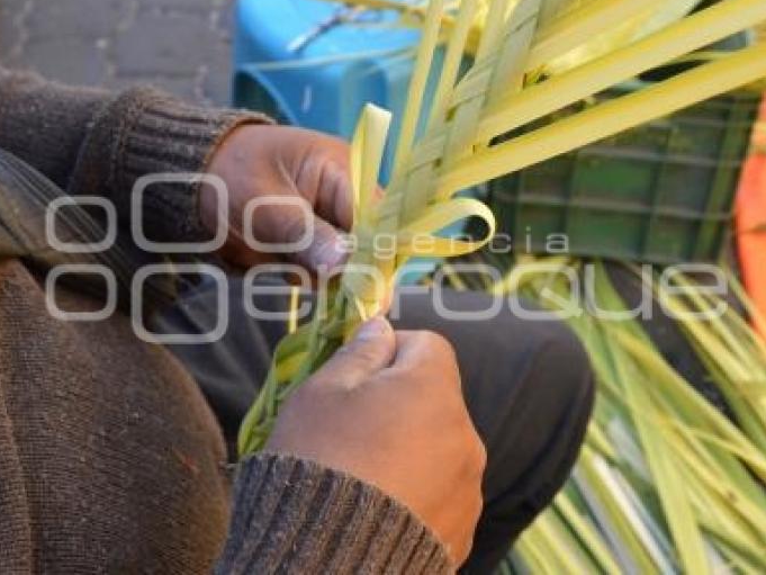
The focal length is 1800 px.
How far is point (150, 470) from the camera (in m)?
1.43
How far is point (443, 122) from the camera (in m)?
1.26
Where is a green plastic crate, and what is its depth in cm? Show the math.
Location: (638, 185)
Endpoints: (514, 239), (750, 135)
Size in pixels = √((750 - 514)² + (239 - 135)²) = 258 px
Physical size ≈ 33.0 cm
Distance from the camera = focal length × physical size / size in pixels = 1800 × 33.0 / 258 = 230.2 cm
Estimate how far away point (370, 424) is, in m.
1.32
